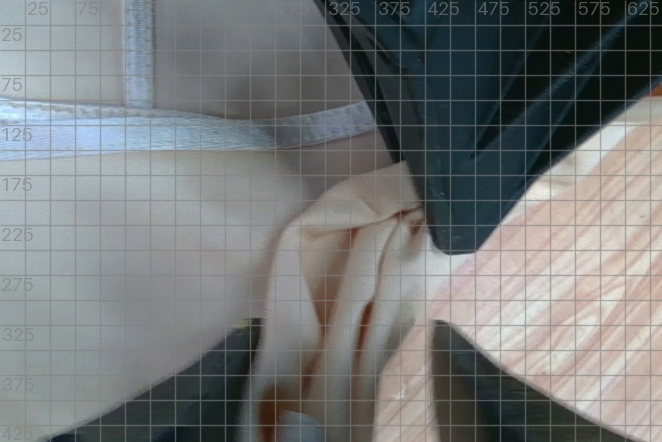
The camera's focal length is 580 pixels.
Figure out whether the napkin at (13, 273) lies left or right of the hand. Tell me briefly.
Confirmed: left.
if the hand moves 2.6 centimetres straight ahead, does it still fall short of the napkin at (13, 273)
nope
